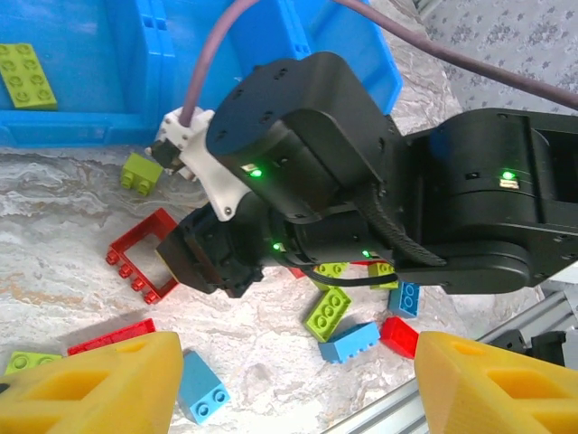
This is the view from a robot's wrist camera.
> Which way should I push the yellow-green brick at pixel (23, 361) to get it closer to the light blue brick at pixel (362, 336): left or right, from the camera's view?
Right.
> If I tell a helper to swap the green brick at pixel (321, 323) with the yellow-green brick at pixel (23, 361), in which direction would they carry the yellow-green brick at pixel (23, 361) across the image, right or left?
Right.
